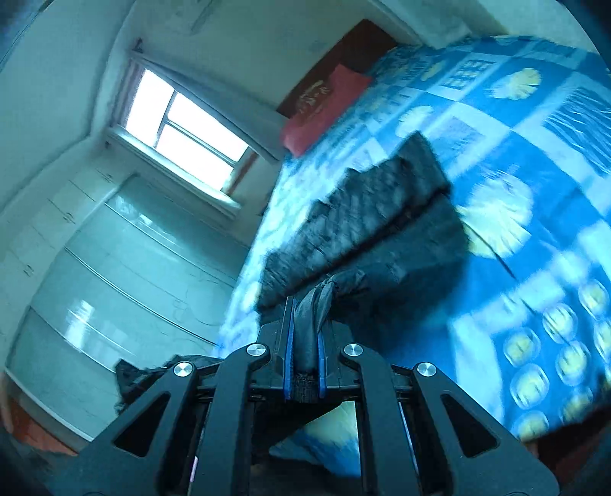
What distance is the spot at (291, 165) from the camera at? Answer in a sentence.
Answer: Seen from the camera, the spot at (291, 165) lies at a depth of 1756 millimeters.
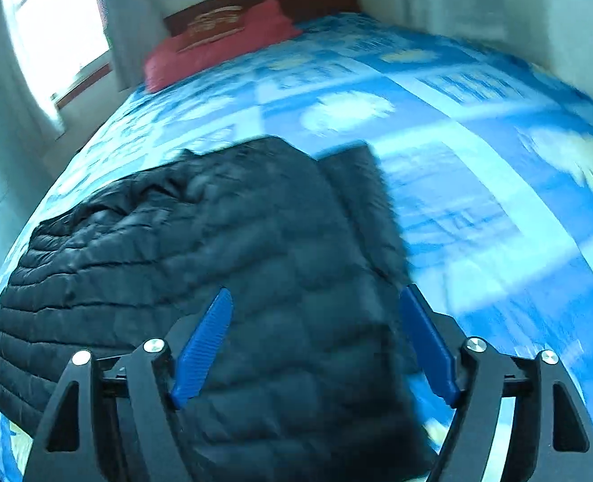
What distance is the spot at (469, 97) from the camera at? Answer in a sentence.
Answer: Seen from the camera, the spot at (469, 97) lies at a depth of 323 millimeters.
